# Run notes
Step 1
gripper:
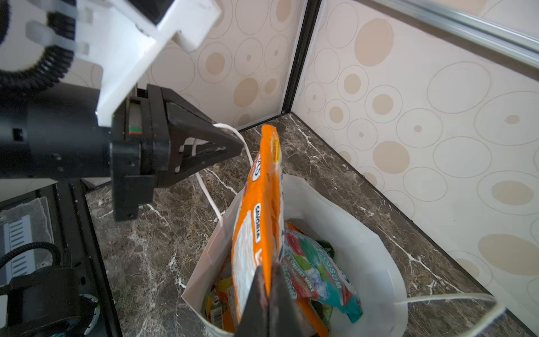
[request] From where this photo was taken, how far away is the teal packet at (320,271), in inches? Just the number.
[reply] 9.2
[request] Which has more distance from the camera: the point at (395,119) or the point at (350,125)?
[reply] point at (350,125)
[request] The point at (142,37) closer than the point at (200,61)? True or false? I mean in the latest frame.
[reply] True.
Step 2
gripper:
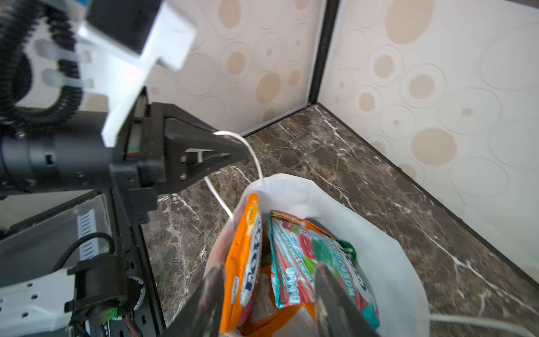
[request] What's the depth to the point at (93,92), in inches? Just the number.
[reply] 4.7
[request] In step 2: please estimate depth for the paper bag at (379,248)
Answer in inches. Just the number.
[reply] 9.2
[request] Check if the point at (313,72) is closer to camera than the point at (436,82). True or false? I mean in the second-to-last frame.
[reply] False.
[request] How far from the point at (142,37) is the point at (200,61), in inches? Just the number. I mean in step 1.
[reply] 18.0
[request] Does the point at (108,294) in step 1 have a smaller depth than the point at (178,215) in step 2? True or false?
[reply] True.
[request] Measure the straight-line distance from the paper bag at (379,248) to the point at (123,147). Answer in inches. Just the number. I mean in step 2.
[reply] 11.0
